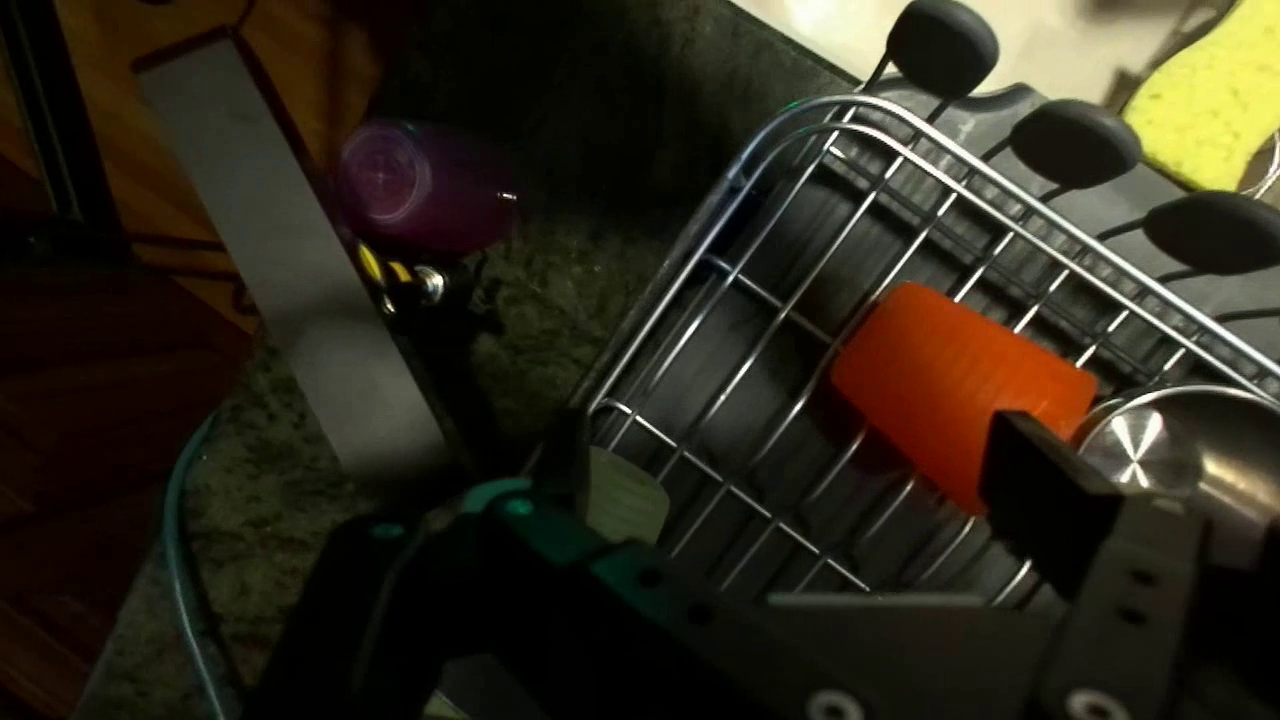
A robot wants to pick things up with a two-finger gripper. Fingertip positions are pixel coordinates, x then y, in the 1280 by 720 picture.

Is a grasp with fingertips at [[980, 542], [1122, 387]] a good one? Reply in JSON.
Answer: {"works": false, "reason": "slips"}

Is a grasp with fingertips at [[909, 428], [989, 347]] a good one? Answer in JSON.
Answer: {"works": false, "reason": "too_narrow"}

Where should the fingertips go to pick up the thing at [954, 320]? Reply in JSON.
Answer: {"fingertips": [[881, 462], [1019, 309]]}

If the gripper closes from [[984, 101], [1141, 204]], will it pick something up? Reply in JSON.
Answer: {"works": true}

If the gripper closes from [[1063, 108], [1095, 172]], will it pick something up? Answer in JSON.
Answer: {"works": false, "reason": "finger_hits_object"}

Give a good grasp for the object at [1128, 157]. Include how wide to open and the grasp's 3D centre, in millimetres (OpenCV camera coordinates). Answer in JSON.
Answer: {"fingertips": [[1052, 204], [1089, 88]], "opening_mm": 43, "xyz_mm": [159, -81, 274]}

